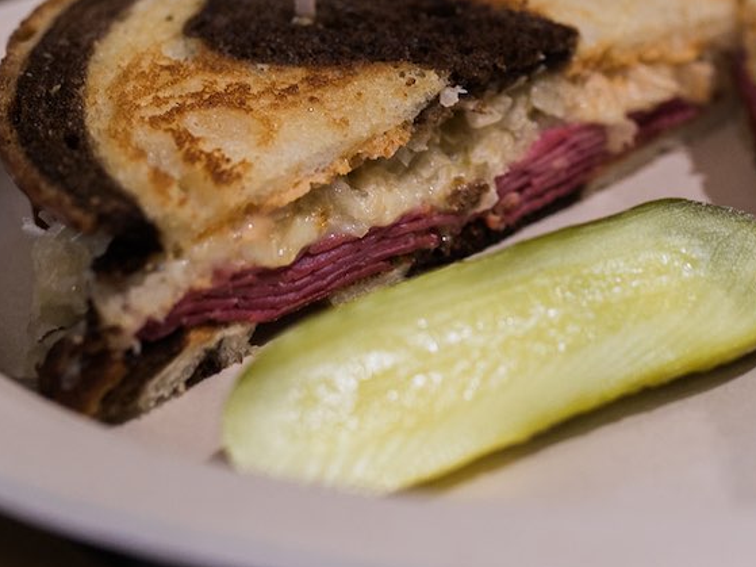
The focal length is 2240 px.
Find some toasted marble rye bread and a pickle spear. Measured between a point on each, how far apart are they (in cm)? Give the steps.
Toasted marble rye bread: pixel (314, 129), depth ≈ 34.7 cm
Pickle spear: pixel (505, 345), depth ≈ 31.5 cm
Offset in the image plane ≈ 4.2 cm
Depth offset = 34.7 - 31.5 = 3.2 cm
Total distance = √(offset in the image plane² + depth offset²) = √(4.2² + 3.2²) = 5.3 cm
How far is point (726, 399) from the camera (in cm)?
32.4
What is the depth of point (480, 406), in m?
0.307
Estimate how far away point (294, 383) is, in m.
0.305
